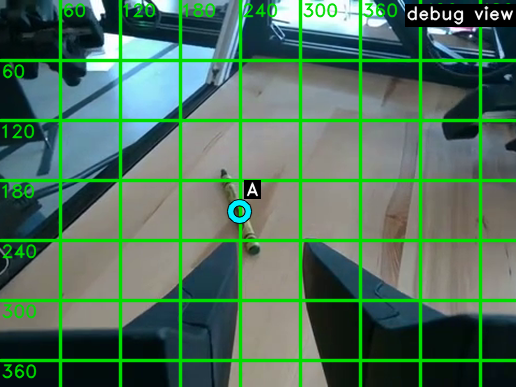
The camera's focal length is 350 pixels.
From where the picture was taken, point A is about 25.6 cm away.
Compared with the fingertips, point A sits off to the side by 0.8 cm left.
